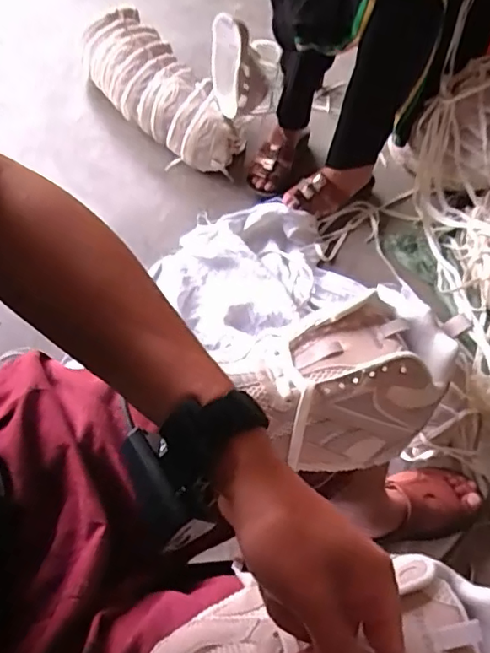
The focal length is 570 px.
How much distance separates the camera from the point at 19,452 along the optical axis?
446mm

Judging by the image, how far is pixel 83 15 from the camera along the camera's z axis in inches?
53.80

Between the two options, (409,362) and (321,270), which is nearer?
(409,362)

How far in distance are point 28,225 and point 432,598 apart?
32.5 centimetres

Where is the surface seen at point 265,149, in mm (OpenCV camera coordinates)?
(40, -358, 1193)

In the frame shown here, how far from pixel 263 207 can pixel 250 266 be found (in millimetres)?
133

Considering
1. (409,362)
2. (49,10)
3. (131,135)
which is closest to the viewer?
(409,362)

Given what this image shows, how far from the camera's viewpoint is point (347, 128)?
1.061 m

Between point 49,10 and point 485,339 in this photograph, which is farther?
point 49,10

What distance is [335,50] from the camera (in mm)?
912

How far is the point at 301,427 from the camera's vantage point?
0.442m

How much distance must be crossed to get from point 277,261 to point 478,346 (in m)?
0.388

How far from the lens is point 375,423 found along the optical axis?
17.60 inches

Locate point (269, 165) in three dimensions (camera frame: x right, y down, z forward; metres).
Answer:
(0.048, -0.321, 1.174)

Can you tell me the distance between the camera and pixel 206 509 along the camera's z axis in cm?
33.3

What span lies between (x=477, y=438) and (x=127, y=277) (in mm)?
781

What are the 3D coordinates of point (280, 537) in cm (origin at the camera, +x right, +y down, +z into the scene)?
(1.7, 10.4, 27.7)

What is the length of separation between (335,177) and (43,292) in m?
0.890

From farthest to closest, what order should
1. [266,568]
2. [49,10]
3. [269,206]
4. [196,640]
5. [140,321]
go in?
[49,10], [269,206], [196,640], [140,321], [266,568]

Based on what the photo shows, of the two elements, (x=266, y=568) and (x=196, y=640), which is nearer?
(x=266, y=568)

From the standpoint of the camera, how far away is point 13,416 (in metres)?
0.459

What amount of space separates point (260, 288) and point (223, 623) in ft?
2.473

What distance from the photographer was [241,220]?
43.78 inches
